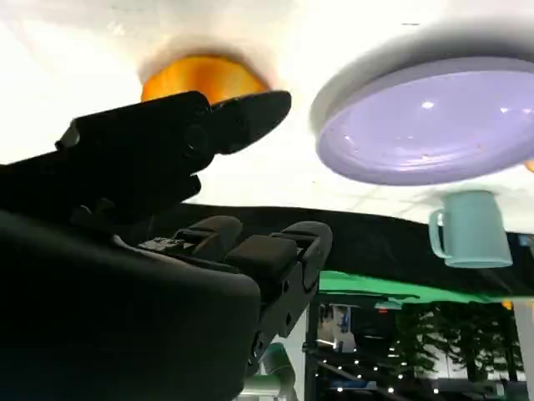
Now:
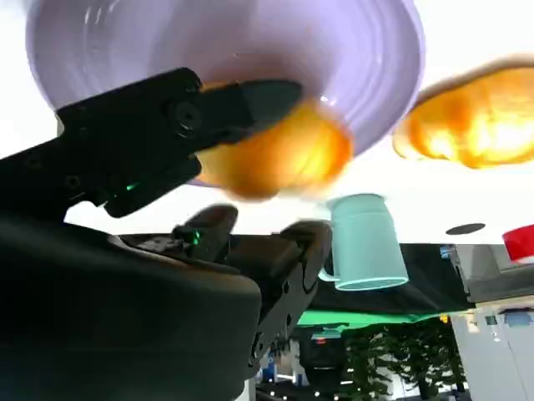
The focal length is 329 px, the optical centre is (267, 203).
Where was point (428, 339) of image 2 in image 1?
[483, 324]
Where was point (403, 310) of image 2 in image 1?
[476, 290]
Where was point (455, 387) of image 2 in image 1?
[506, 375]
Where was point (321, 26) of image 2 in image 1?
[502, 95]
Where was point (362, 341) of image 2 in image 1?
[413, 317]
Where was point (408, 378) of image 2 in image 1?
[456, 359]
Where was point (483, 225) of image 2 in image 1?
out of view
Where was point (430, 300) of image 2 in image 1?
[505, 284]
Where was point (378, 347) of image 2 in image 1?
[428, 325]
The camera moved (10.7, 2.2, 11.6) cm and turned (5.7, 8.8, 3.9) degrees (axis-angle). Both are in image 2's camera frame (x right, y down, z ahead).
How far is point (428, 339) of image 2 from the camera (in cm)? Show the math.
Match in image 1: (483, 324)
Lens distortion: small
Without the rotation = (483, 324) rotated by (-5.7, -8.8, -3.9) degrees = (432, 337)
Parallax in x = 432 - 428 = 4 px, too small to triangulate
Depth ≈ 392.0 cm
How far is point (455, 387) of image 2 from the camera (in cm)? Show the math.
Match in image 1: (506, 375)
Lens distortion: small
Without the rotation = (506, 375) rotated by (-5.7, -8.8, -3.9) degrees = (457, 385)
Parallax in x = 457 - 455 = 2 px, too small to triangulate
Depth ≈ 379.1 cm
